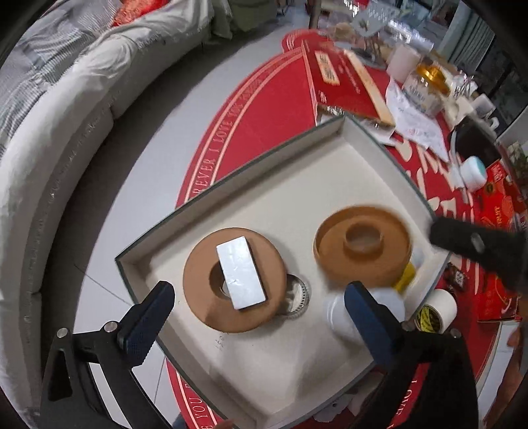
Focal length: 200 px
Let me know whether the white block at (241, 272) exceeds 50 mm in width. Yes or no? no
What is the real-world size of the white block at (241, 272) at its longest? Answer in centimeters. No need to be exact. Approximately 5 cm.
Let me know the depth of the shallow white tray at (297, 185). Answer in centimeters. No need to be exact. Looks like 20 cm.
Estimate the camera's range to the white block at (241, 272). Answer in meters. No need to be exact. I'd estimate 0.14 m.
